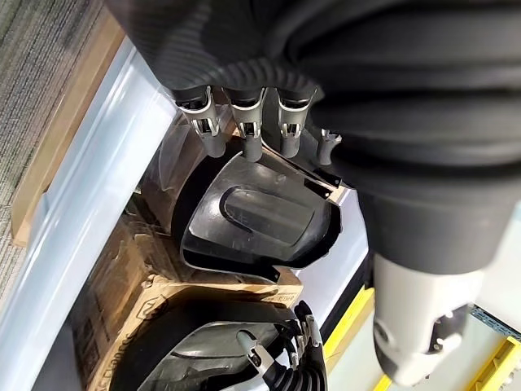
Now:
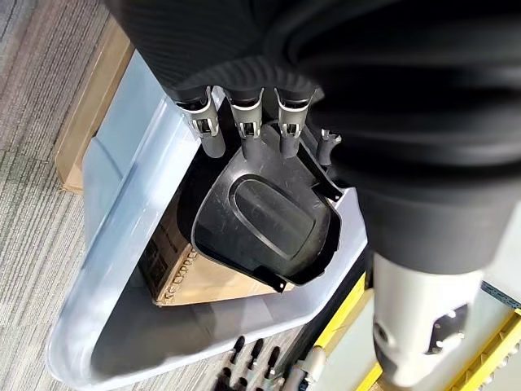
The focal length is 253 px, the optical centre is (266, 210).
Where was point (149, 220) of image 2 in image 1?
[42, 343]
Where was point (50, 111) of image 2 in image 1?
[11, 155]
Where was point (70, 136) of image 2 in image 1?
[25, 185]
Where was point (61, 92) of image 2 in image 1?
[23, 136]
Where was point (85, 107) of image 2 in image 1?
[41, 156]
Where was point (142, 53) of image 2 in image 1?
on the gripper
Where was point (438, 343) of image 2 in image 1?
on the gripper
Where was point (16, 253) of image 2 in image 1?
out of view
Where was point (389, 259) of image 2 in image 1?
on the gripper
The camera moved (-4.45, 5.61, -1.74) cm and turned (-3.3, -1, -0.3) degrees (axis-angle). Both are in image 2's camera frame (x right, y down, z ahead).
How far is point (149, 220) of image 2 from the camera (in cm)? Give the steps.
In image 1: (42, 343)
Lens distortion: small
With the camera's turn undone = (42, 343) rotated by (3.3, 1, 0.3) degrees = (55, 322)
Disparity in y = 322 - 220 = 102 px
Pixels from centre = 322 - 210 = 112 px
Depth = (focal length × move down - pixels from centre × move ahead) / disparity = (253 × 5.61 - 112 × (-1.74)) / 102 = (1419.33 - (-194.88)) / 102 = 1614.21 / 102 = 15.8 cm
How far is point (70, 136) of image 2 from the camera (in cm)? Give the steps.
In image 1: (25, 185)
Lens distortion: small
With the camera's turn undone = (25, 185) rotated by (3.3, 1, 0.3) degrees = (32, 169)
Disparity in x = 32 - 70 = -38 px
Pixels from centre = 32 - 266 = -234 px
Depth = (focal length × move right - pixels from centre × move ahead) / disparity = (253 × (-4.45) - (-234) × (-1.74)) / (-38) = (-1125.85 - 407.16) / (-38) = -1533.01 / (-38) = 40.3 cm
